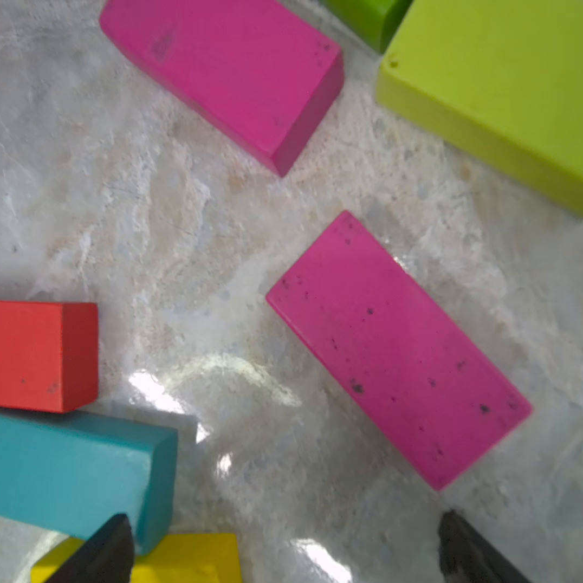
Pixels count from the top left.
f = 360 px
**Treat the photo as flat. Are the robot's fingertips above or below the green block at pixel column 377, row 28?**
The robot's fingertips appear below the green block at pixel column 377, row 28 in the photo.

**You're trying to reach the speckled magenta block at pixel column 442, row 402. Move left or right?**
Looks like right.

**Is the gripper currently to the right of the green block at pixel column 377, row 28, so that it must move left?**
No

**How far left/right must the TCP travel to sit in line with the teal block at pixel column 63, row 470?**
Roughly 6.7 centimetres left.

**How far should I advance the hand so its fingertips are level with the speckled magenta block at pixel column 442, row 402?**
Around 0.7 centimetres to go.

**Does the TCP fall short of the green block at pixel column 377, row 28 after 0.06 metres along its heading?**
No

